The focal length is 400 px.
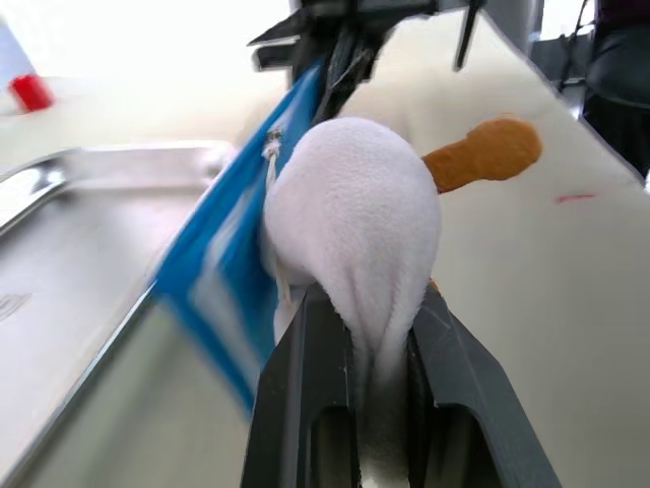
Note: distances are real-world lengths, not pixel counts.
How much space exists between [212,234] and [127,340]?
0.118 m

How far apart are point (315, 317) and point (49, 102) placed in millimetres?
678

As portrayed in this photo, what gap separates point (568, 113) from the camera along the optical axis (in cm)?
29.8

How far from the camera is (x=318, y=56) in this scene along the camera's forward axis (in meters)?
0.213

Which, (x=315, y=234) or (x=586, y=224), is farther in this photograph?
(x=586, y=224)

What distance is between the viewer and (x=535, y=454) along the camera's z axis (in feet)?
0.174

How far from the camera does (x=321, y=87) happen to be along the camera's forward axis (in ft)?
0.650

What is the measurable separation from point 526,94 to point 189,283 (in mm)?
341

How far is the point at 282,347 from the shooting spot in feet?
0.212

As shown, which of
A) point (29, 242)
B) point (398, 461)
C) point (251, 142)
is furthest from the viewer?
point (29, 242)

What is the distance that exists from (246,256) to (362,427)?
58mm

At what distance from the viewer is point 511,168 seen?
9.5 centimetres

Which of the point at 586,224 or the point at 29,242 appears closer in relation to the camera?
the point at 586,224

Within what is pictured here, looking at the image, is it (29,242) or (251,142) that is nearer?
(251,142)

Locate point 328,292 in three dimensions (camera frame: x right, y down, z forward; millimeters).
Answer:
(0, 9, 71)

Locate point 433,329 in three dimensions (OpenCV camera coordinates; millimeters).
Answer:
(17, 14, 65)

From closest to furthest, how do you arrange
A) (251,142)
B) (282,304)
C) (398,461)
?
1. (398,461)
2. (282,304)
3. (251,142)

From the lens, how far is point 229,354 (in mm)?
107

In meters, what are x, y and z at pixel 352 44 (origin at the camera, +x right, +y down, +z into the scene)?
(0.014, -0.105, 0.209)

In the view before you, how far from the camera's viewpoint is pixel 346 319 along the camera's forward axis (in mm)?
68

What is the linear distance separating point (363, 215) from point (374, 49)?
192 millimetres

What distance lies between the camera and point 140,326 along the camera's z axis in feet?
0.640

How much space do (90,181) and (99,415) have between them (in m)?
0.244
